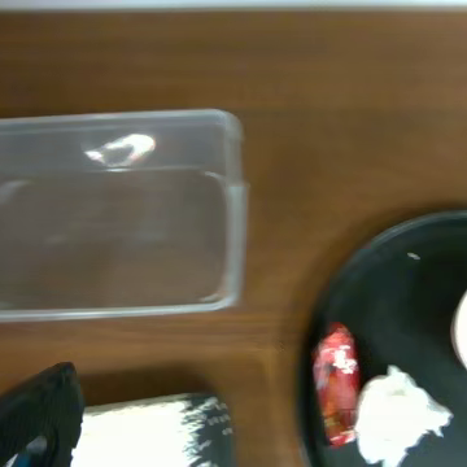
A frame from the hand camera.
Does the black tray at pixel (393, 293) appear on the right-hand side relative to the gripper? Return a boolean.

true

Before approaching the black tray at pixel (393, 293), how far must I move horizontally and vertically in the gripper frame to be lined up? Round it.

right by 11 centimeters / down by 17 centimeters

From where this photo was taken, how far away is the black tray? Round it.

around 44 centimeters

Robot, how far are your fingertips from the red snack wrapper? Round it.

around 31 centimeters

